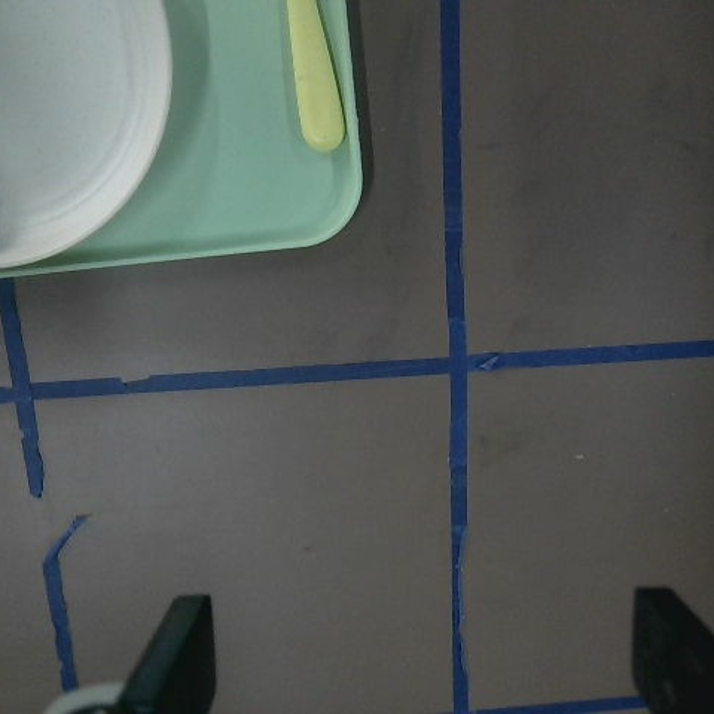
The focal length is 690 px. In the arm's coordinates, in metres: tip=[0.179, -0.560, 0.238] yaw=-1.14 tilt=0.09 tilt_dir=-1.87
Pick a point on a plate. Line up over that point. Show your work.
Plate: at (64, 78)
Spot straight below the gripper: (364, 393)
Gap right in the image: about -0.147 m
Gap up in the image: about 0.170 m
Image right, in the arm's axes = (cos(yaw), sin(yaw)) = (cos(-1.14), sin(-1.14)) = (0.418, -0.909)
Image up, in the arm's axes = (-sin(yaw), cos(yaw)) = (0.909, 0.418)
Move = gap right * image right + gap up * image up = -0.147 * (0.418, -0.909) + 0.170 * (0.909, 0.418) = (0.093, 0.205) m
Goal = tip + move = (0.179, -0.560) + (0.093, 0.205) = (0.272, -0.355) m
Length of the move = sqrt(0.093^2 + 0.205^2) = 0.225 m
Lined up to begin with (within 0.02 m)? 0.225 >= 0.02, so no
